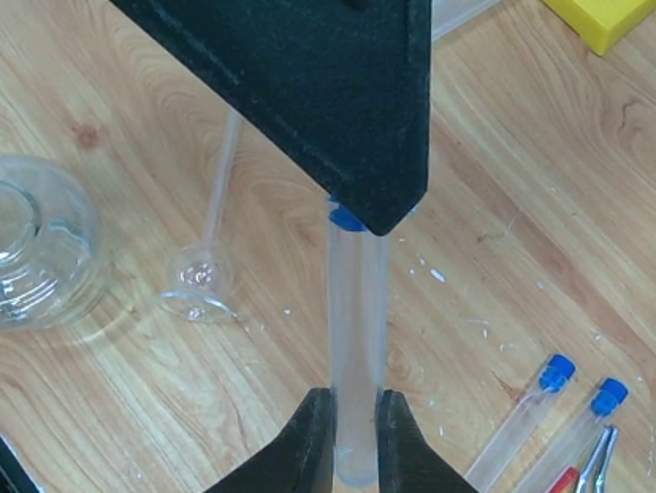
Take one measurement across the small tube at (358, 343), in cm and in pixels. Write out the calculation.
Physical size ≈ 1.2 cm
Edges: (330, 343), (385, 343)
Apparent size = 385 - 330 = 55 px
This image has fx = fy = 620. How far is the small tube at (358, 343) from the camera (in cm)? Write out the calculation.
Depth = focal length * physical size / apparent size = 620 * 1.2 / 55 = 13.5 cm
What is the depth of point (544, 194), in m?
0.336
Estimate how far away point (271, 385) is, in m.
0.297
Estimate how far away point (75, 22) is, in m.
0.339
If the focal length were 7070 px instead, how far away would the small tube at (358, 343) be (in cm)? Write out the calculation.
Depth = focal length * physical size / apparent size = 7070 * 1.2 / 55 = 154.3 cm
